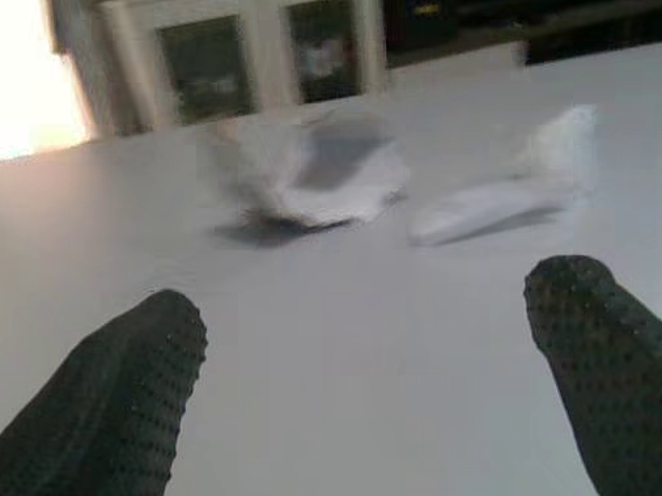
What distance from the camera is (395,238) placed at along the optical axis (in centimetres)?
34.3

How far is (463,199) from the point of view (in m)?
0.362

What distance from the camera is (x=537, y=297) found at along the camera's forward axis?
9.5cm

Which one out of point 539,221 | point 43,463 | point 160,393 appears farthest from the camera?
point 539,221

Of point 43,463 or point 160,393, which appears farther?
point 160,393

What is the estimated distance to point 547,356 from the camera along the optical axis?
0.094 meters

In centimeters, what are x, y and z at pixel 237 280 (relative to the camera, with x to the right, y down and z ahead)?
(-5.7, 2.0, 32.2)

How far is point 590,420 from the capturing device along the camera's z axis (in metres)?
0.080

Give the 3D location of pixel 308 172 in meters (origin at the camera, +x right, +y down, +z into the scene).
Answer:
(-0.020, -0.065, 0.457)

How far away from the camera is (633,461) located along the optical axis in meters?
0.069

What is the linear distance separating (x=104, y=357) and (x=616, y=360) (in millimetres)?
70

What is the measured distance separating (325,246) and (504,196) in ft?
0.408

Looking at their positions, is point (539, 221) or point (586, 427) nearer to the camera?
point (586, 427)

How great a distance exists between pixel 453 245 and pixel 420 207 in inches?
2.50

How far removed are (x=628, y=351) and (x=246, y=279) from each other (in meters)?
0.268

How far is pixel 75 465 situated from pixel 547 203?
34.3cm

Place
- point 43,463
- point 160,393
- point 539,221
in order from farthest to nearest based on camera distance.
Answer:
1. point 539,221
2. point 160,393
3. point 43,463

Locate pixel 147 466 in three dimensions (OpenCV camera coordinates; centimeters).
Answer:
(-2.6, 3.1, 7.3)

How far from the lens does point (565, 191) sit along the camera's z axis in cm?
35.9

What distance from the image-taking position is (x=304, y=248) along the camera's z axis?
0.347 meters

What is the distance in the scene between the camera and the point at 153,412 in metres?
0.075
